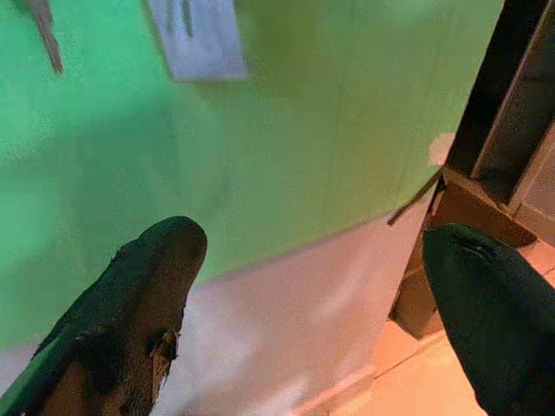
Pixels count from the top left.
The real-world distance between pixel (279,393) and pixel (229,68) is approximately 64 cm.
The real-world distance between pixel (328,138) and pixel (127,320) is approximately 28 cm.
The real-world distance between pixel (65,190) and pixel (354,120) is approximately 24 cm.
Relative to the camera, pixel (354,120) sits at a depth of 33 cm.
